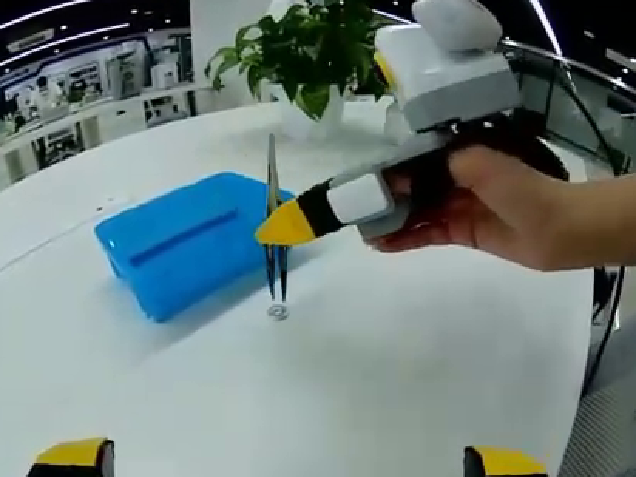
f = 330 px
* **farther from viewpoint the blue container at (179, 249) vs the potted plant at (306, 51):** potted plant
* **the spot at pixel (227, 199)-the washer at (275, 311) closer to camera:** washer at (275, 311)
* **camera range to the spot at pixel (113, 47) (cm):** 353.6
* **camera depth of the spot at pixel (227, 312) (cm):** 24.6
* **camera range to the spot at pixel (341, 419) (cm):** 17.3
